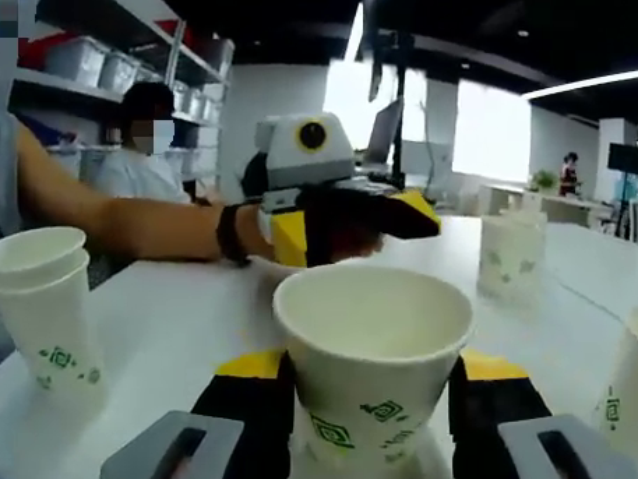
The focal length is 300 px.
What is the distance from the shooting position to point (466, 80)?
13.174 feet

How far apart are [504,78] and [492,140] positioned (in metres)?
1.16

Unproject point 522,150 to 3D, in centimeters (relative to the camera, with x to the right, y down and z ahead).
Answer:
(356.7, -157.2, 416.4)

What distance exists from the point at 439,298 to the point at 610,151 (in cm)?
404.1

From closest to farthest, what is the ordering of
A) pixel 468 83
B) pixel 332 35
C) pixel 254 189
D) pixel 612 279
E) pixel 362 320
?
pixel 362 320 → pixel 612 279 → pixel 254 189 → pixel 332 35 → pixel 468 83

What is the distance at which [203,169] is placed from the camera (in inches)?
129.03

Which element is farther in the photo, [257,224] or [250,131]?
[250,131]

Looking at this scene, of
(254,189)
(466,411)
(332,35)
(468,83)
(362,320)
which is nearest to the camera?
(466,411)

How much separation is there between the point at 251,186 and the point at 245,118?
2.54m

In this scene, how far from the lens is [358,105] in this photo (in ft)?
13.70

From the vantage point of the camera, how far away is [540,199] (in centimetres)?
282.6

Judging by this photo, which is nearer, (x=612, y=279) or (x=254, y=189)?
(x=612, y=279)

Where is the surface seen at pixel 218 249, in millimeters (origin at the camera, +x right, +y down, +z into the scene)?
(-122, 13, 344)

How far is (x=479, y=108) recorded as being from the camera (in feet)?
13.38

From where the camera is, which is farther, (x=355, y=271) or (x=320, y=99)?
(x=320, y=99)

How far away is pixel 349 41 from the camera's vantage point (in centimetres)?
335.2

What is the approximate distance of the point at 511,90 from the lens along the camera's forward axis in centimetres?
394.8

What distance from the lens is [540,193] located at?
3201 millimetres

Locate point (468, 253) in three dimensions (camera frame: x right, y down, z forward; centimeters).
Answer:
(24.9, 2.6, 45.3)

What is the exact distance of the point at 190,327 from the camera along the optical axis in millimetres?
221

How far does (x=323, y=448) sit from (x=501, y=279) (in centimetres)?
26.6

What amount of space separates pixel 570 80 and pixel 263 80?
4907 millimetres

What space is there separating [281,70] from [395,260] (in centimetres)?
474.2
